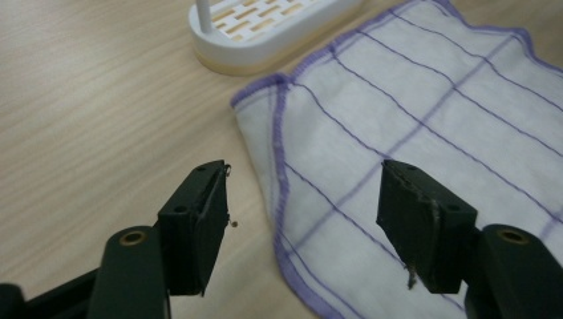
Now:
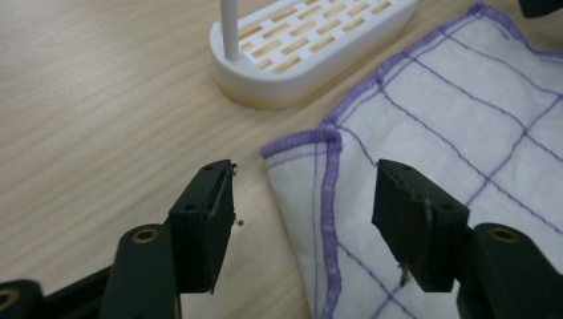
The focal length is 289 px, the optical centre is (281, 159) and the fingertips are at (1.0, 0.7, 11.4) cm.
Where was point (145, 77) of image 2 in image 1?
[137, 53]
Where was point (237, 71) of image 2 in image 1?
[210, 40]
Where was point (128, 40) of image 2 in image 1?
[121, 25]
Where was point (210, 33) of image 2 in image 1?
[189, 14]
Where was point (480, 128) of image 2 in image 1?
[416, 84]
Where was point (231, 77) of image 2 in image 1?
[206, 46]
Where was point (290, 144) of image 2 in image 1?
[250, 90]
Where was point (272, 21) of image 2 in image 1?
[243, 6]
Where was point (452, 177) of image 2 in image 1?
[391, 122]
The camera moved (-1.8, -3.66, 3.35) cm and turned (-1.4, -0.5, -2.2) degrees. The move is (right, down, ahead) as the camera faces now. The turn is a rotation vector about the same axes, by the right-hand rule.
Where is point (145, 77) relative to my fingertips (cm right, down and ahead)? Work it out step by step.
Same point in image 1: (137, 53)
Lens distortion: small
With the camera's turn undone = (137, 53) rotated by (1.4, 0.5, 2.2) degrees = (143, 40)
Parallax in y = 40 - 77 = -37 px
Pixels from centre = 40 - 159 = -119 px
Depth = (focal length × move down - pixels from centre × move ahead) / parallax = (289 × (-3.66) - (-119) × 3.35) / (-37) = (-1057.74 - (-398.65)) / (-37) = -659.09 / (-37) = 17.8 cm
Right of the camera = (x - centre x) × depth / focal length = (145 - 281) × 17.8 / 289 = -8.4 cm
Down from the camera = (y - centre y) × depth / focal length = (77 - 159) × 17.8 / 289 = -5.1 cm
From the fingertips = (right, down, depth) - fingertips = (-8.4, -5.1, 17.8) - (1.0, 0.7, 11.4) = (-9.4, -5.8, 6.4) cm
Between the fingers? no
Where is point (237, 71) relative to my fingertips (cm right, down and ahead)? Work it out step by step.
Same point in image 1: (210, 40)
Lens distortion: small
With the camera's turn undone = (210, 40) rotated by (1.4, 0.5, 2.2) degrees = (217, 29)
Parallax in y = 29 - 71 = -42 px
Pixels from centre = 29 - 159 = -130 px
Depth = (focal length × move down - pixels from centre × move ahead) / parallax = (289 × (-3.66) - (-130) × 3.35) / (-42) = (-1057.74 - (-435.5)) / (-42) = -622.24 / (-42) = 14.8 cm
Right of the camera = (x - centre x) × depth / focal length = (237 - 281) × 14.8 / 289 = -2.3 cm
Down from the camera = (y - centre y) × depth / focal length = (71 - 159) × 14.8 / 289 = -4.5 cm
From the fingertips = (right, down, depth) - fingertips = (-2.3, -4.5, 14.8) - (1.0, 0.7, 11.4) = (-3.3, -5.2, 3.4) cm
Between the fingers? no
